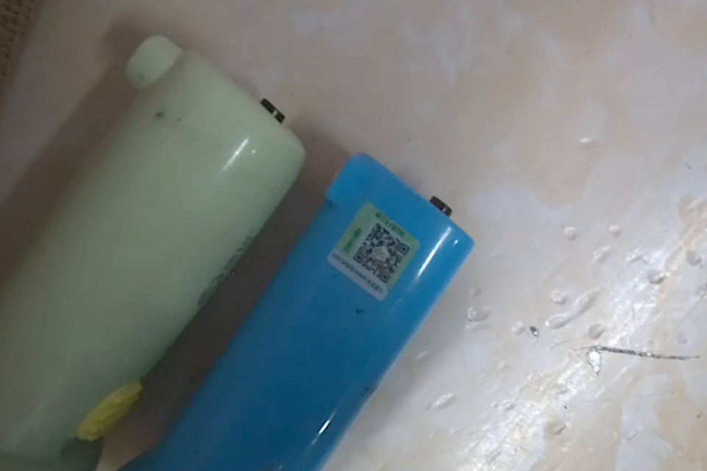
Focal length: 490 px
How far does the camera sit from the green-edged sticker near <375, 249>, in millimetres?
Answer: 107 mm.
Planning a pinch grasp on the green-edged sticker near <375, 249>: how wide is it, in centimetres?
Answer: 1.5 cm.
